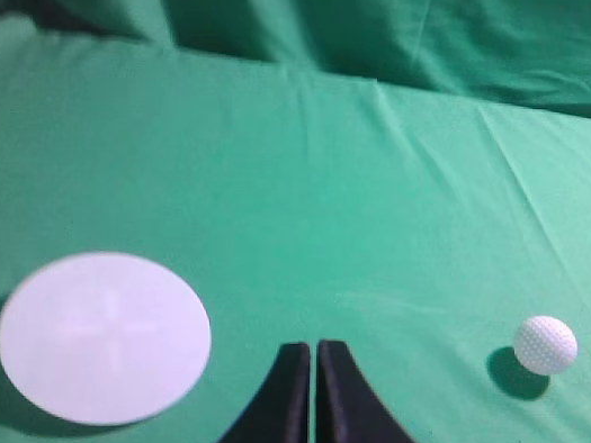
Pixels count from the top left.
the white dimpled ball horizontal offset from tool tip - 154 mm right
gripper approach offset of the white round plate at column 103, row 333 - 188 mm
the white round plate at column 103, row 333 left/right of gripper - left
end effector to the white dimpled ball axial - 218 mm
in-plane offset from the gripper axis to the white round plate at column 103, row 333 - 126 mm left, then 99 mm down
